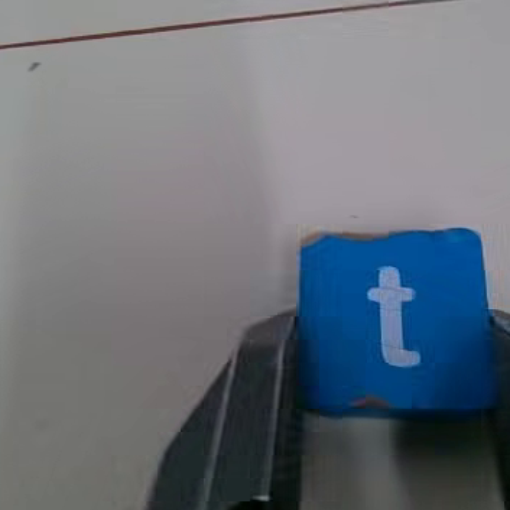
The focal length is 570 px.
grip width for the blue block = 32 mm
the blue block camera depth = 96 mm
